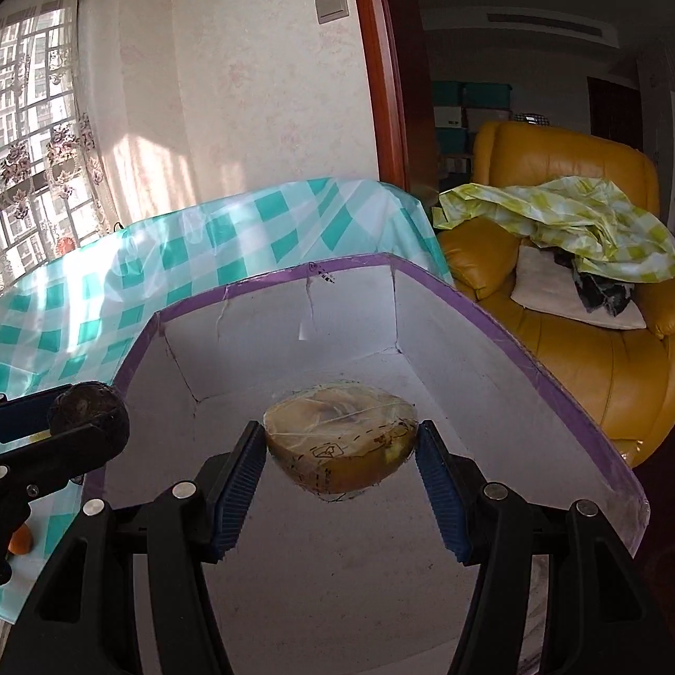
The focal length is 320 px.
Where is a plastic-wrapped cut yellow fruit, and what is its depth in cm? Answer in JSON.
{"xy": [340, 436], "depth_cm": 11.0}
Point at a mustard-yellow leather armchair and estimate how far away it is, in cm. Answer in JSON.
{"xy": [614, 382], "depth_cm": 57.4}
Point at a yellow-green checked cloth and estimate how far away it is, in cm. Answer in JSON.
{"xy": [585, 216], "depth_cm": 69.5}
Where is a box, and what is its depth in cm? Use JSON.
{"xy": [483, 95], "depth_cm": 260.8}
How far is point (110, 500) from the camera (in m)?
0.13
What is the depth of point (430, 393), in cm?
30.6
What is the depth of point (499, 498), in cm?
7.0
